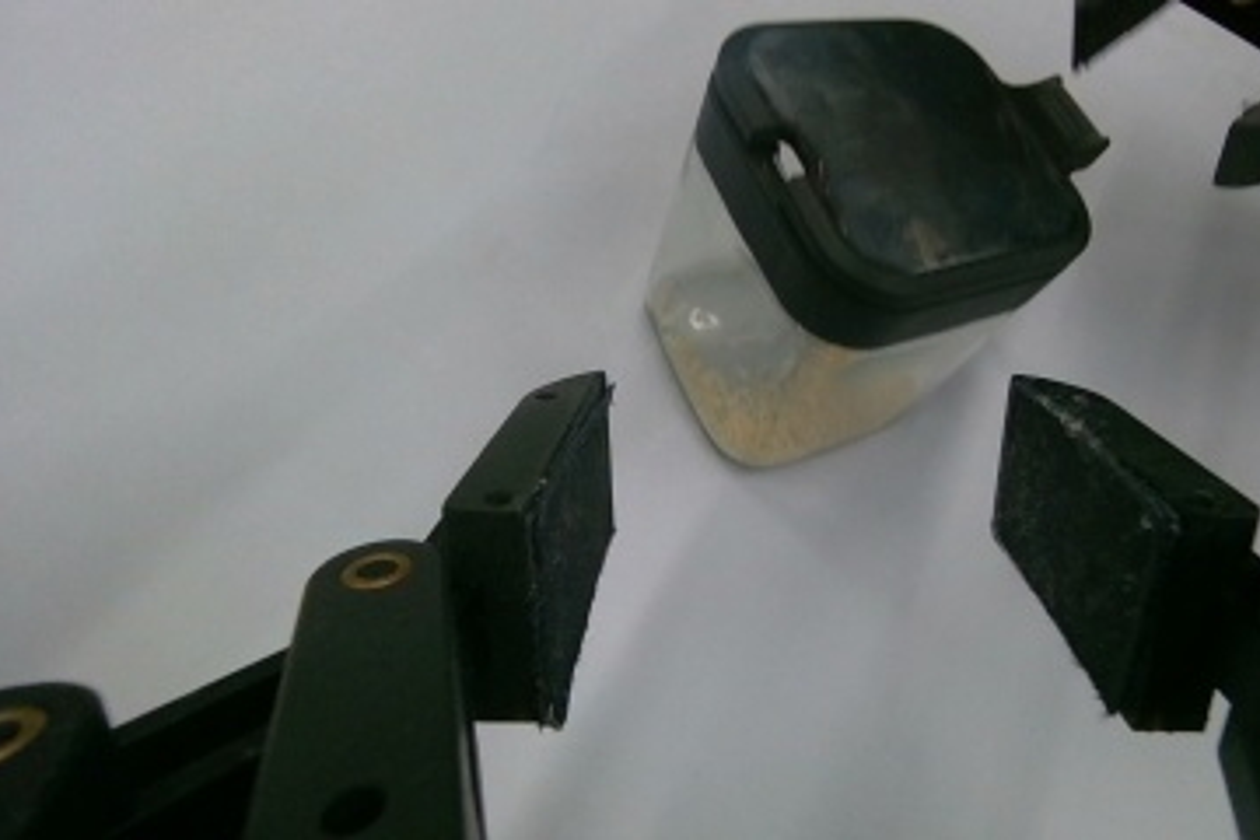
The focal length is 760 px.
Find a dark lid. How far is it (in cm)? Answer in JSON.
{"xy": [915, 218], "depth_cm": 15.7}
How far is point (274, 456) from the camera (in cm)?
18.1
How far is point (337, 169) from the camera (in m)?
0.221
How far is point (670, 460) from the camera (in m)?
0.209
